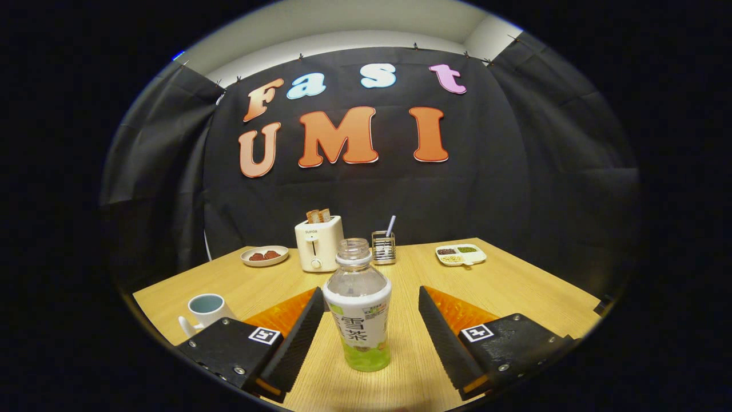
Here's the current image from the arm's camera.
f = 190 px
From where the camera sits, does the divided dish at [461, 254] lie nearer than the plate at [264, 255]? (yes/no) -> yes
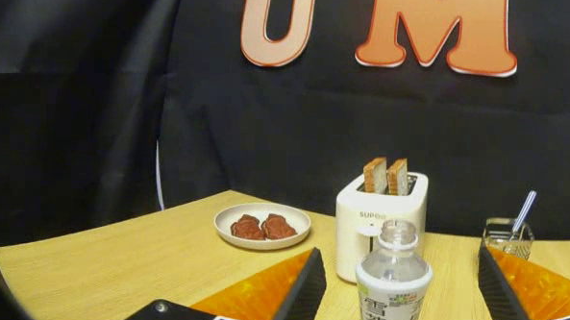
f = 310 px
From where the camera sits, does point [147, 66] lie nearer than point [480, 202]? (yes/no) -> no
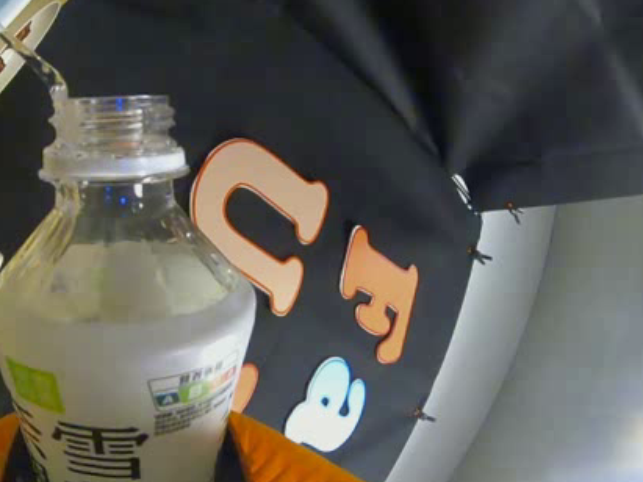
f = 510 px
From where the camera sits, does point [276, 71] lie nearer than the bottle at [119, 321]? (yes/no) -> no
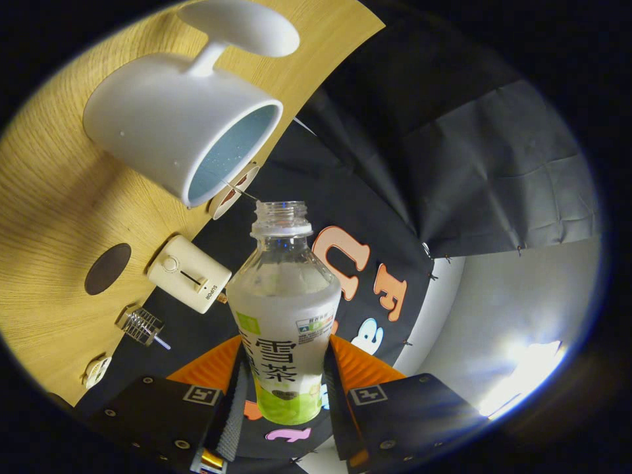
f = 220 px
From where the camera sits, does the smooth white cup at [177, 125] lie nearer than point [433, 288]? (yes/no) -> yes
